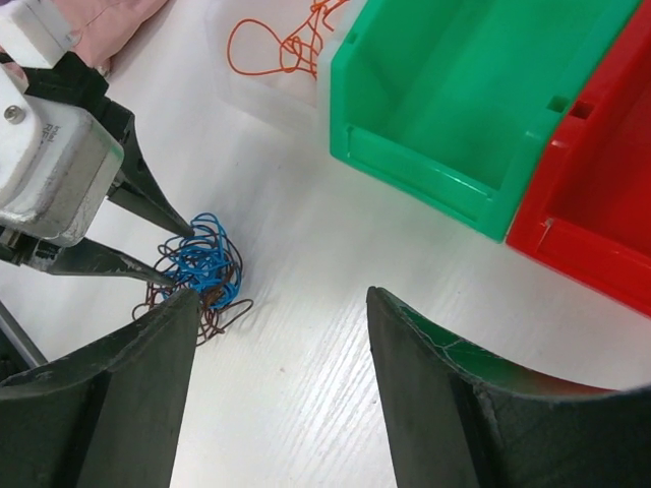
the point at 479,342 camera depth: 26 centimetres
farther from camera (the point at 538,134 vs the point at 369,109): the point at 369,109
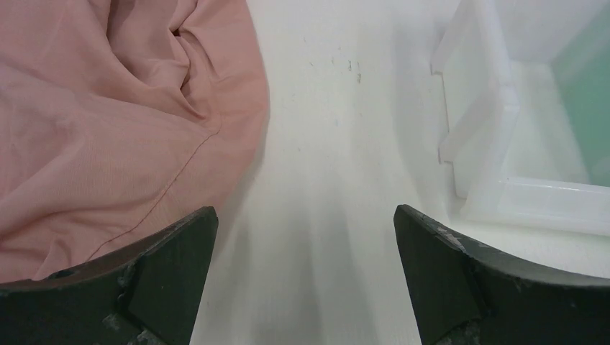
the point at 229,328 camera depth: 17 centimetres
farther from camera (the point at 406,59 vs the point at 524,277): the point at 406,59
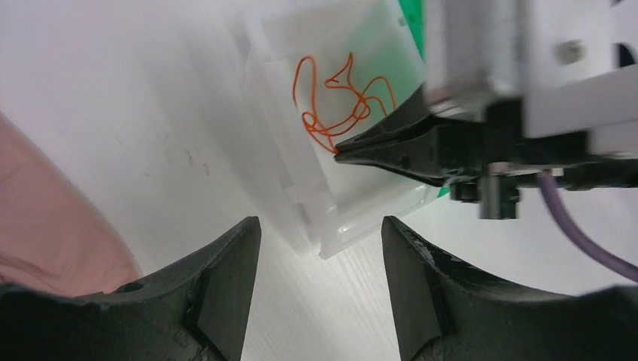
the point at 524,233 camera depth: 37 centimetres
